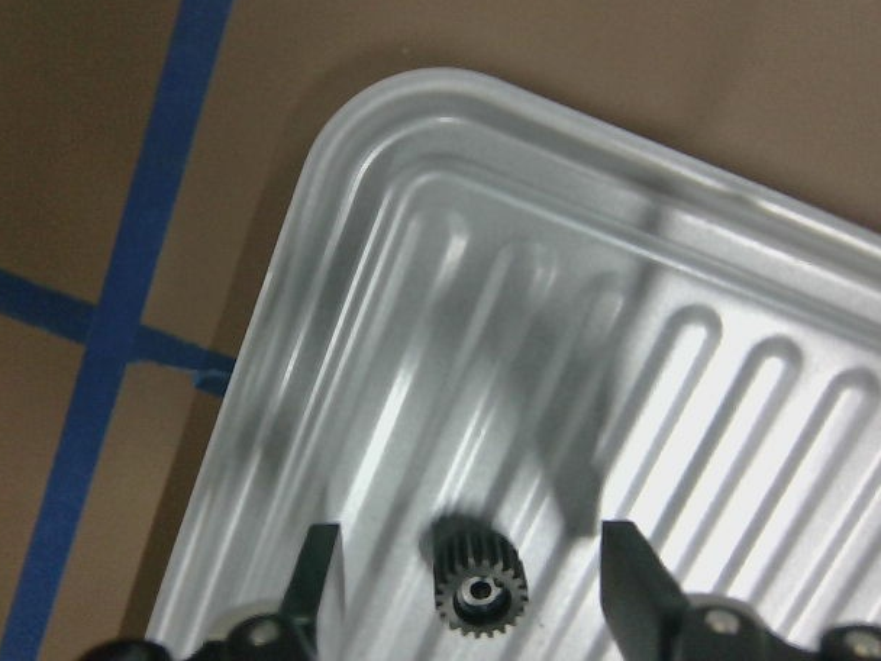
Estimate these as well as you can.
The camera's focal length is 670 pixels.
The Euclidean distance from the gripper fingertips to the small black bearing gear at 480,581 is 0.6 cm.
